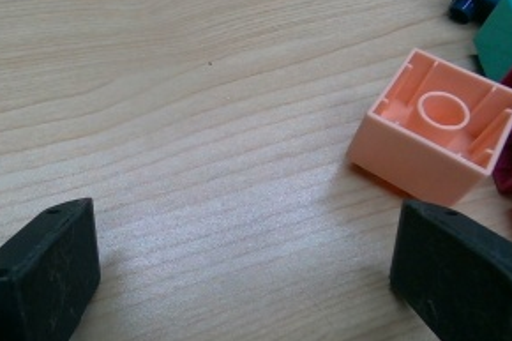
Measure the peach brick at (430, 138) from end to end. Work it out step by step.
Physical span ~ 3.6 cm
Endpoints: (404, 191), (464, 71)
Span in the image = sqrt((464 - 404)**2 + (191 - 71)**2) = 134 px
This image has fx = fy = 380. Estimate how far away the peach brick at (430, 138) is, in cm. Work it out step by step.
Distance = focal length * physical span / span in the image = 380 * 3.6 / 134 = 10.2 cm
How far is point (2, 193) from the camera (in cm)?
11.5
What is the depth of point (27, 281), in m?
0.060
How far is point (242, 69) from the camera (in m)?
0.139
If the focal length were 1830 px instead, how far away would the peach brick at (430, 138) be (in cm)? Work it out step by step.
Distance = focal length * physical span / span in the image = 1830 * 3.6 / 134 = 49.2 cm
